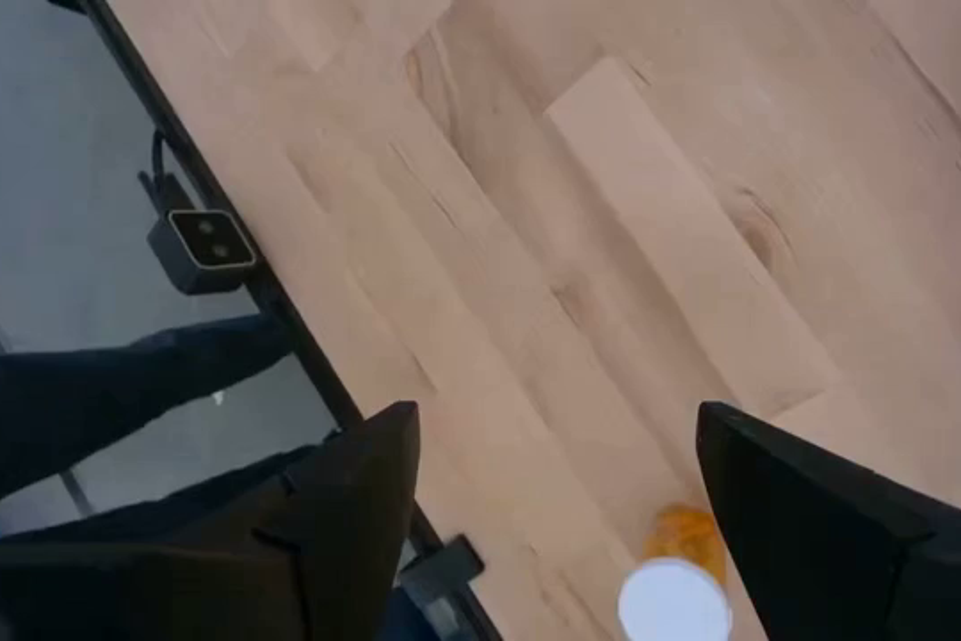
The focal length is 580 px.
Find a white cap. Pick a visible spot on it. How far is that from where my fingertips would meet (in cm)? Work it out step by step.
Where the fingertips would meet: pixel (565, 423), depth ≈ 10.9 cm
White cap: pixel (675, 608), depth ≈ 23.8 cm
Forward = object depth - fingertip depth = 23.8 - 10.9 = 12.9 cm
Right of the fingertips ≈ 5.8 cm
Down from the fingertips ≈ 9.9 cm
Total distance = √(forward² + right² + down²) = √(12.9² + 5.8² + 9.9²) = 17.3 cm
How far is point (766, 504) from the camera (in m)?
0.084
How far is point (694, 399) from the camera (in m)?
0.286
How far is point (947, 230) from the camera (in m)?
0.239
